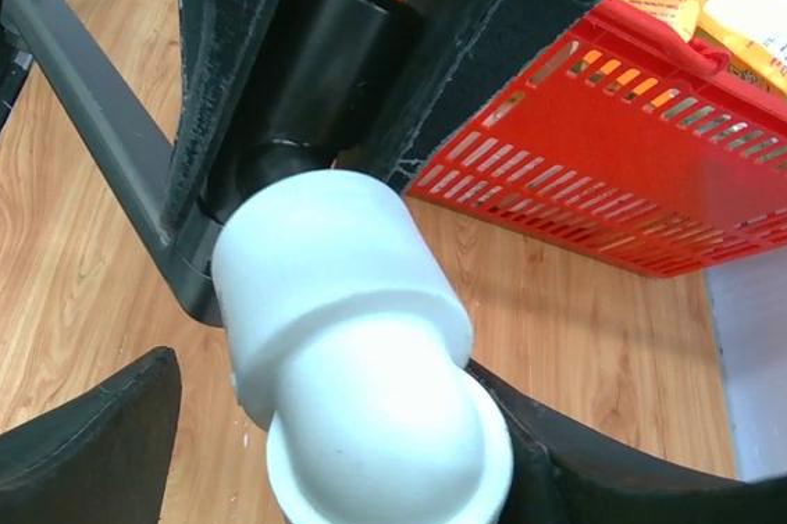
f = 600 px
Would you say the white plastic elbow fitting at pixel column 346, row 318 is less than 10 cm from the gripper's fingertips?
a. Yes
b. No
a. Yes
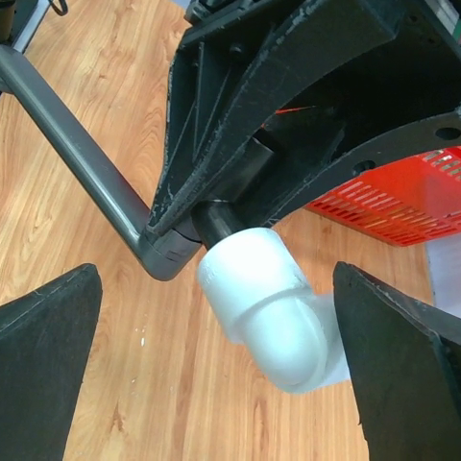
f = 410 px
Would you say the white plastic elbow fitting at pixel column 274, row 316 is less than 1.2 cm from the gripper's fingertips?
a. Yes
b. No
b. No
